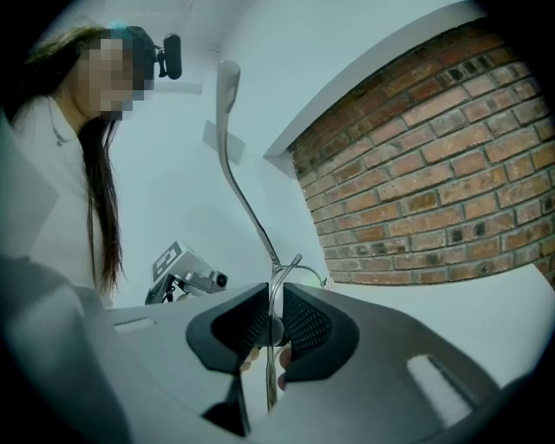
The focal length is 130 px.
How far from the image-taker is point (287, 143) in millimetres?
518

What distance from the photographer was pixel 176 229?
0.399 m

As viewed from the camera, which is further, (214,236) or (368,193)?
(214,236)

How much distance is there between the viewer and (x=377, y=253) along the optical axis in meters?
0.389

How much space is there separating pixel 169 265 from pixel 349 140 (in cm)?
57.2

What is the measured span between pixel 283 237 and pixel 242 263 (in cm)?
19.2

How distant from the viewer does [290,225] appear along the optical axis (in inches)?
22.00

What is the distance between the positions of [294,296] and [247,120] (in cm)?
69.7

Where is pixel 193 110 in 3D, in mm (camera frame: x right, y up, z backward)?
(-467, 603, -519)

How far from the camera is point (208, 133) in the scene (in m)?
0.505

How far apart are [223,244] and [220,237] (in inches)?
1.22

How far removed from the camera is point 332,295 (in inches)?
3.06

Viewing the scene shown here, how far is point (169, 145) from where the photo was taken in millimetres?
443

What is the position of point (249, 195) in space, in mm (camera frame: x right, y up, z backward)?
(-122, 101, -531)

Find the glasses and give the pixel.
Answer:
(247,208)

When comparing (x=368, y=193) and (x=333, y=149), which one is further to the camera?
(x=333, y=149)

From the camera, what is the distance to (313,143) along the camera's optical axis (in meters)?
0.509
